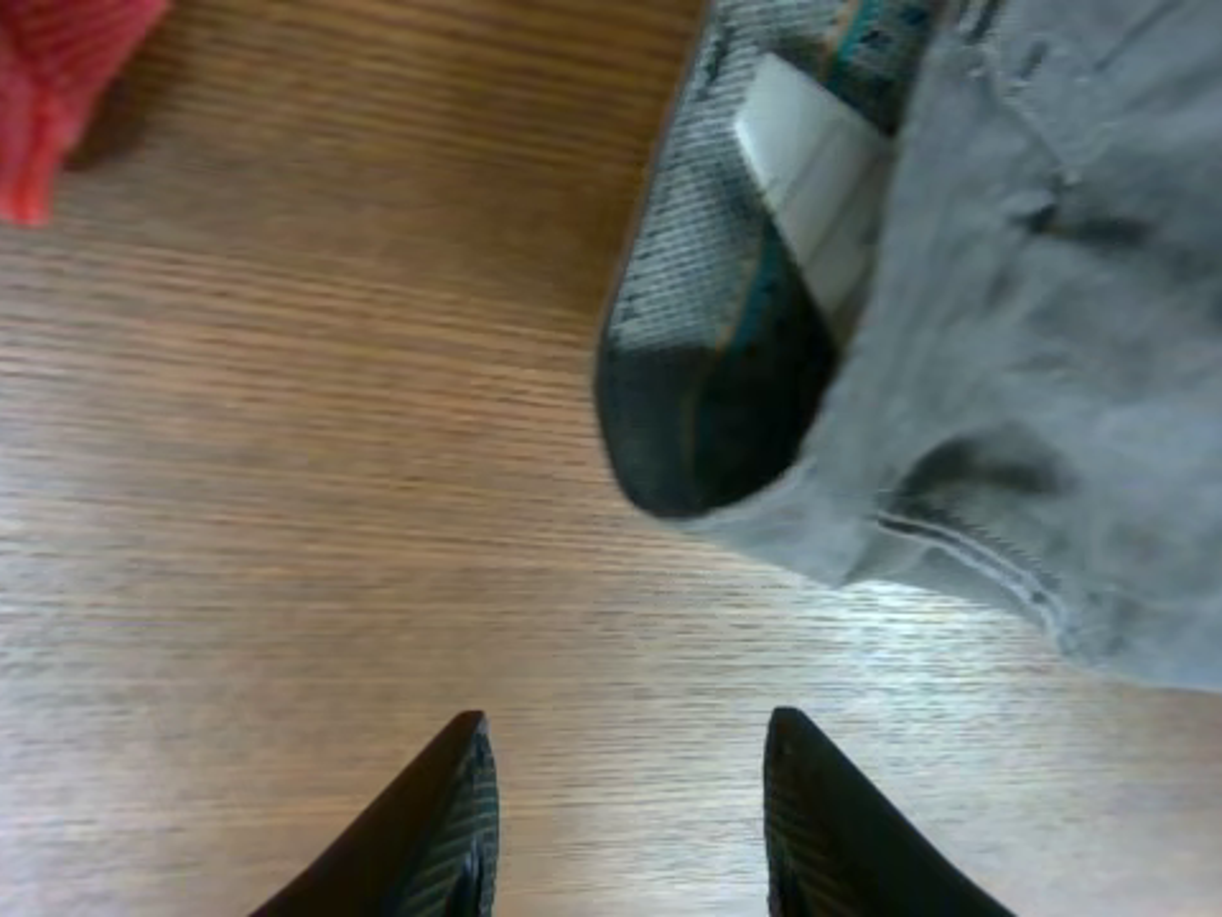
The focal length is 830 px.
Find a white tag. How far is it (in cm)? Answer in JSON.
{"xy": [813, 149], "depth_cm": 12.6}
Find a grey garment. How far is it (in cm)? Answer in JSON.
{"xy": [1123, 434], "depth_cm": 16.4}
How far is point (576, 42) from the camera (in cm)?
11.5
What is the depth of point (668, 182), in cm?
12.4
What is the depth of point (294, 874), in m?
0.185
